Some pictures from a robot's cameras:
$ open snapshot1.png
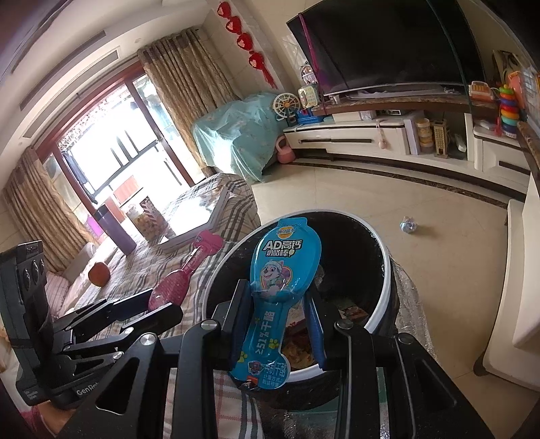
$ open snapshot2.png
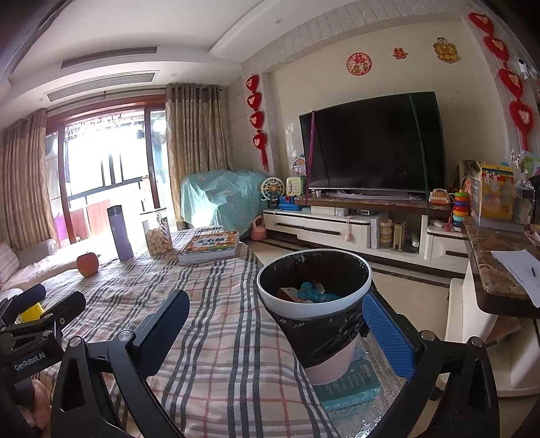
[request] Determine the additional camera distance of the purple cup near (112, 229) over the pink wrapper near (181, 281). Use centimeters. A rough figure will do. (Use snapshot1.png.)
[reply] 38 cm
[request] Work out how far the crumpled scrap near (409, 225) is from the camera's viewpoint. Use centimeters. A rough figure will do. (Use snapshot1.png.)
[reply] 72 cm
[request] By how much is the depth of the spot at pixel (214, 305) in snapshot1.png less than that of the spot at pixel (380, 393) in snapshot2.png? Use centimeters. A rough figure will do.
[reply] 7 cm
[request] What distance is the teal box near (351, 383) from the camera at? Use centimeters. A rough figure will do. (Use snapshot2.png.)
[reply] 33 cm
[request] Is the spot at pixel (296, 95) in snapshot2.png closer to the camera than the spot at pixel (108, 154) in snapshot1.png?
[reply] yes
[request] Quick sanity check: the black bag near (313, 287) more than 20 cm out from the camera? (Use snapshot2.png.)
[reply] yes
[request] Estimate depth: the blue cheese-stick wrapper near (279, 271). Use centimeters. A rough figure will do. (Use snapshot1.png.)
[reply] 11 cm
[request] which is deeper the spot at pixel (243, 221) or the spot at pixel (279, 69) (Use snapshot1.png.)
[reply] the spot at pixel (279, 69)
